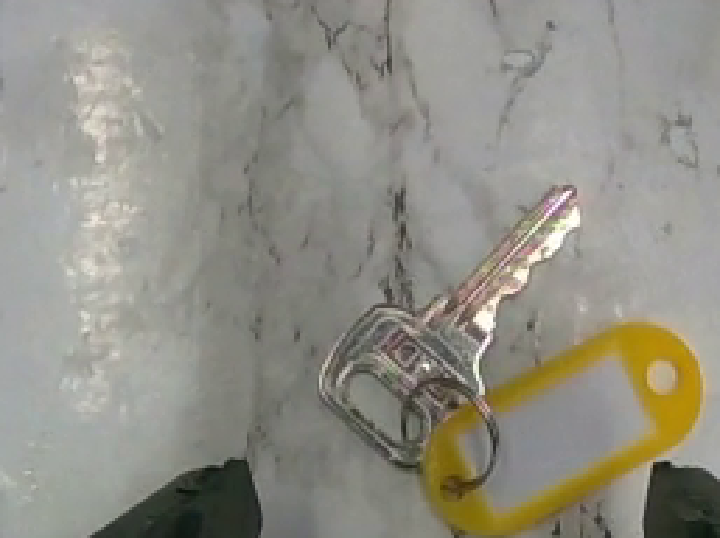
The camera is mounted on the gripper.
What distance separates the yellow tag at (567, 424) from the camera (cm)?
It's 17.3 centimeters away.

How far from the yellow tag at (567, 424) is the spot at (138, 91) (cm)?
Somewhere around 8.8 centimeters.

For the log: distance between the spot at (301, 393) and the spot at (267, 270) (cm)?
Straight line: 2.1 centimeters.

Depth estimate for the spot at (340, 399), please. Use cm.
The depth is 17.6 centimeters.

